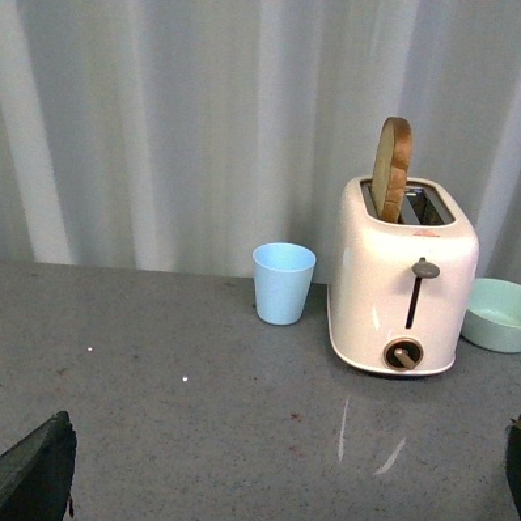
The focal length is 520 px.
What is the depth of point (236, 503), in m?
0.42
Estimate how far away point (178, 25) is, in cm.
61.5
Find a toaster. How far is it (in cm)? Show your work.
Pixel: (397, 297)
Edges: (336, 266), (470, 286)
Span in the image = √((470 - 336)² + (286 - 266)²) = 135 px
Actual span ≈ 13.4 cm
Depth = focal length × actual span / span in the image = 520 × 13.4 / 135 = 51.6 cm
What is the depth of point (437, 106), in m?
0.65
